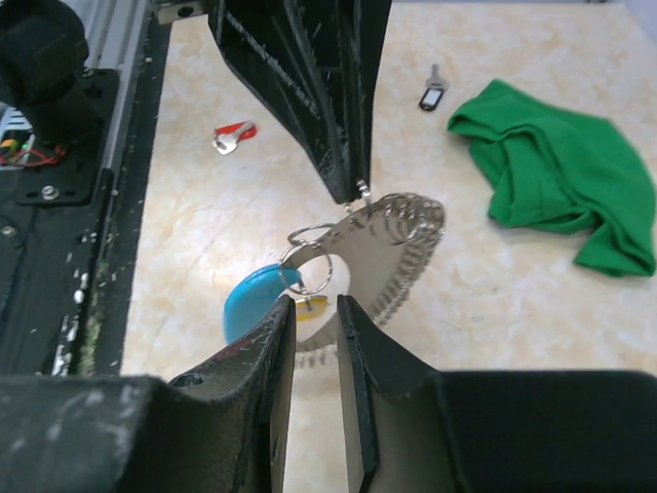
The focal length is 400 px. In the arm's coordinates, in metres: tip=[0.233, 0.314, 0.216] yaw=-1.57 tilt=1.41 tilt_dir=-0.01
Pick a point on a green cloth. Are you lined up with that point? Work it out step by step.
Green cloth: pixel (565, 174)
Where the gripper would land if lowered straight down: (298, 403)
Error right in the picture: about 0.256 m
Error up in the picture: about 0.212 m
Picture right, in the arm's axes = (cos(yaw), sin(yaw)) = (cos(-1.57), sin(-1.57)) = (0.001, -1.000)
Picture up, in the arm's axes = (-sin(yaw), cos(yaw)) = (1.000, 0.001)
Move = error right * picture right + error up * picture up = 0.256 * (0.001, -1.000) + 0.212 * (1.000, 0.001) = (0.212, -0.256) m
Goal = tip + move = (0.233, 0.314) + (0.212, -0.256) = (0.445, 0.058) m
Distance to move = sqrt(0.212^2 + (-0.256)^2) = 0.332 m
Lined up (within 0.02 m)? 0.332 >= 0.02, so no
